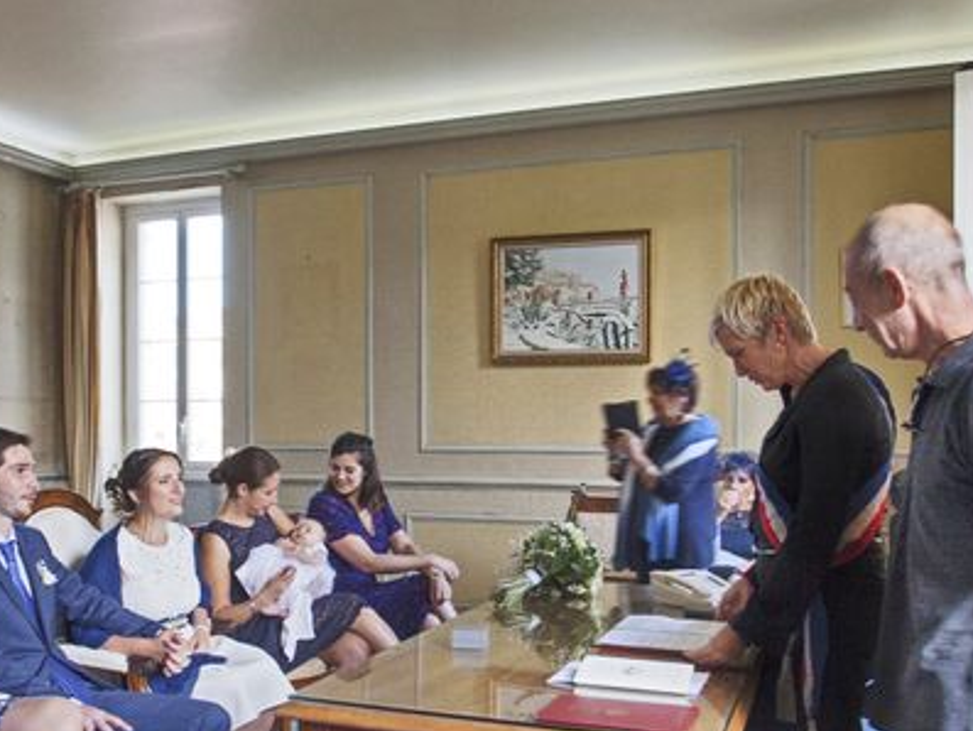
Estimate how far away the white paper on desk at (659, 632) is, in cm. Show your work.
Endpoints: (595, 643), (722, 624)
Physical size ≈ 27.7 cm
Size in the image = sqrt((722 - 595)^2 + (643 - 624)^2) = 128 px
Focal length ≈ 1160 px
Depth = focal length * physical size / size in the image = 1160 * 27.7 / 128 = 251.0 cm
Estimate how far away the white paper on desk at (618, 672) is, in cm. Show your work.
Endpoints: (559, 669), (705, 680)
Physical size ≈ 25.9 cm
Size in the image = sqrt((705 - 559)^2 + (680 - 669)^2) = 146 px
Depth = focal length * physical size / size in the image = 1160 * 25.9 / 146 = 205.8 cm
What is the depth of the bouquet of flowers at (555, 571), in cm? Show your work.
Endpoints: (501, 583), (601, 583)
Physical size ≈ 26.7 cm
Size in the image = 601 - 501 = 100 px
Depth = focal length * physical size / size in the image = 1160 * 26.7 / 100 = 309.7 cm
